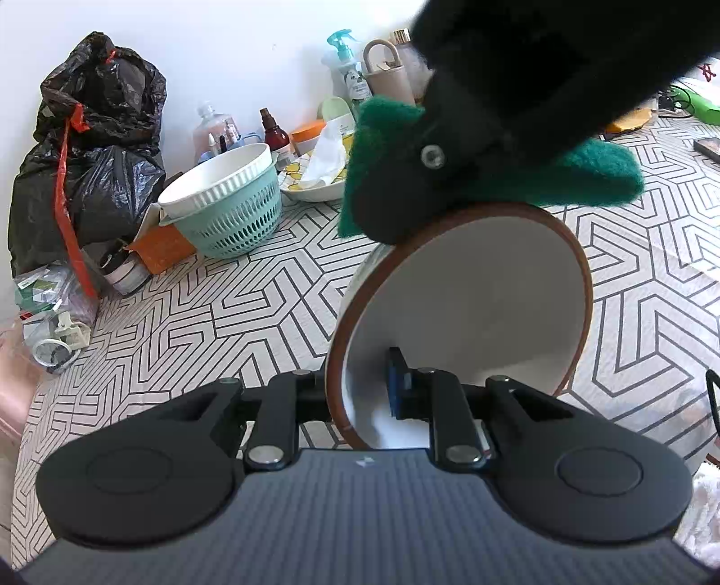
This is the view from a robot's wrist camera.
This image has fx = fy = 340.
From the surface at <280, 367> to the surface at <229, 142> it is 0.348 metres.
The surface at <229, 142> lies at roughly 0.423 metres from the camera.
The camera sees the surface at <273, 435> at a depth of 0.067 metres.
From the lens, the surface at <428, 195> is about 0.075 metres away.
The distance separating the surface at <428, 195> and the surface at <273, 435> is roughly 0.065 metres.
